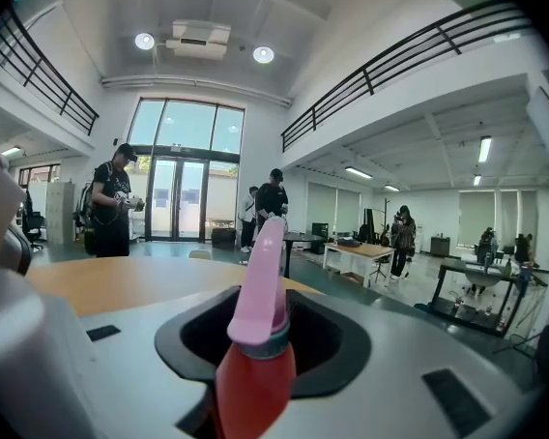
Say the depth of pixel (x=191, y=167). I need it in metres. Number only. -> 3.61
Camera distance of pixel (x=186, y=226), in metres? Number only. -> 3.65
Which is nearer to the camera, would you say: pixel (x=135, y=271) or pixel (x=182, y=251)? -> pixel (x=135, y=271)
is the camera less than 7 m away from pixel (x=169, y=97)
Yes or no? -> yes
What's the distance to pixel (x=290, y=273) from the camera position, in metres? Number only. -> 2.43
Compute the depth of pixel (x=391, y=283) in camera coordinates. I need it in metres. Number only. -> 2.37
